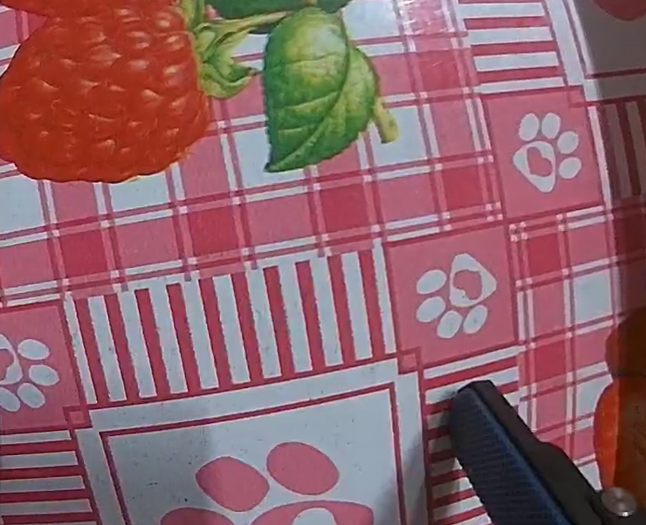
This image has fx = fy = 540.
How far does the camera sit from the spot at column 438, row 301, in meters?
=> I'd say 0.118 m.
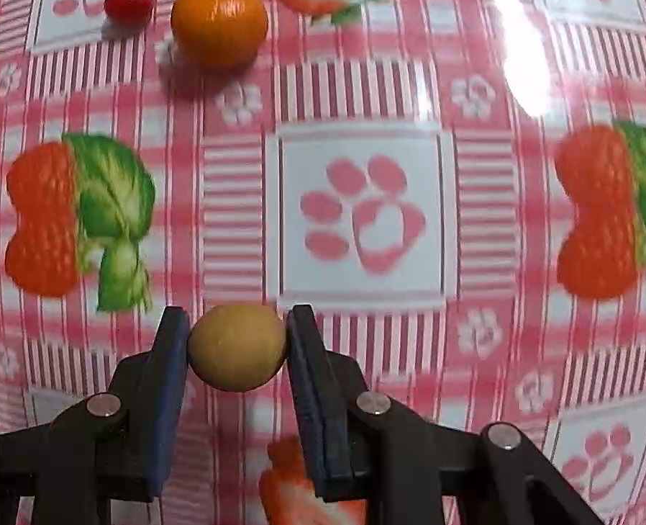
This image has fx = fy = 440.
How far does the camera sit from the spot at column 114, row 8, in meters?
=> I'd say 0.156 m.
